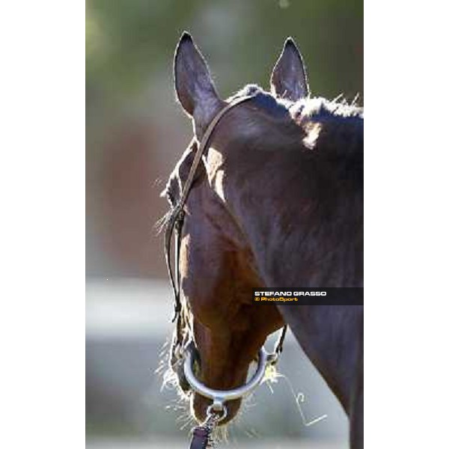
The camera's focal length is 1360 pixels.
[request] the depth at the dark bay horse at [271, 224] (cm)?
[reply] 277.0 cm, roughly.
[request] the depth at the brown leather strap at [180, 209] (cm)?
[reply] 304.8 cm, roughly.
